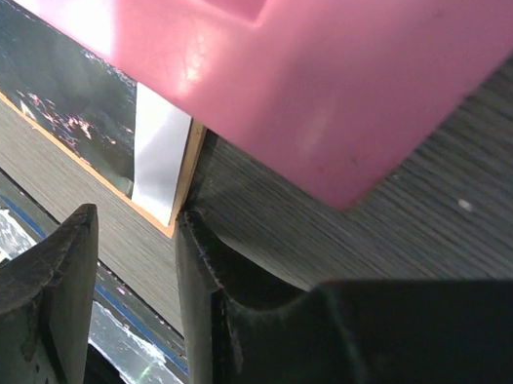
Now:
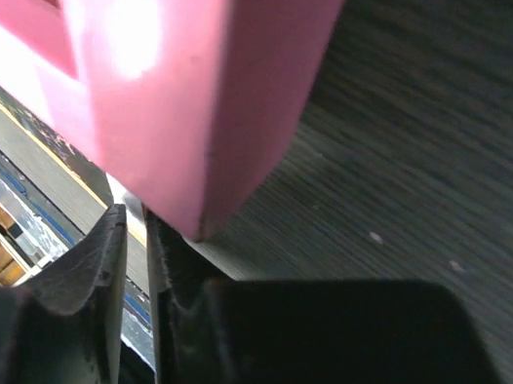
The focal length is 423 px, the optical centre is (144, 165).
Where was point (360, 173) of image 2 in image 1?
[470, 137]
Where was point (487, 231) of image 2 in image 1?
out of view
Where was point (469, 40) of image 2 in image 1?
out of view
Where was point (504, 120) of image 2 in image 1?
out of view
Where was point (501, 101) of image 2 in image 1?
out of view
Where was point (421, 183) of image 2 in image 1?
out of view
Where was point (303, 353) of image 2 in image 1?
on the gripper
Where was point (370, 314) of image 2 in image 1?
on the gripper
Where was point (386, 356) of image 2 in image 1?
on the gripper
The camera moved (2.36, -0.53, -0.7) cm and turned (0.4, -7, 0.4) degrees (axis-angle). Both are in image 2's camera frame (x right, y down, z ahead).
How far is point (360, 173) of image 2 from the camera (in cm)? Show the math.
In image 1: (470, 137)
Lens distortion: small
With the camera's turn undone = (470, 137) rotated by (-0.4, 7, -0.4) degrees = (561, 134)
Shift in x = 561 - 360 = 201 px
Pixels from centre = 561 - 144 = 417 px
Depth = (focal length × move right - pixels from centre × move ahead) / shift = (423 × 2.36 - 417 × (-0.7)) / 201 = (998.28 - (-291.9)) / 201 = 1290.18 / 201 = 6.4 cm
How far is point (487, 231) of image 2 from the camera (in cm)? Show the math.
In image 1: out of view, so can't triangulate
Depth ≈ 5.3 cm
